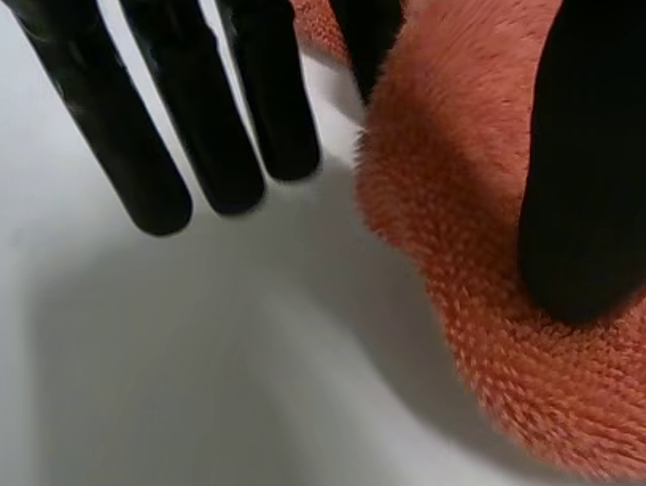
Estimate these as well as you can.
- Measure the spot at x=344, y=190 to the spot at x=107, y=211, straight line. (in millimeters) No need to be exact. Write numbers in words.
- One hundred sixteen millimetres.
- the camera and the spot at x=559, y=480 more than 120 millimetres apart? (Y/N)
- Y.
- What's nearer the camera in this picture, the spot at x=427, y=309 or the spot at x=344, y=190?
- The spot at x=427, y=309.
- Determine whether the spot at x=107, y=211 is positioned at a distance of less than 800 millimetres from the camera. (Y/N)
- Y.
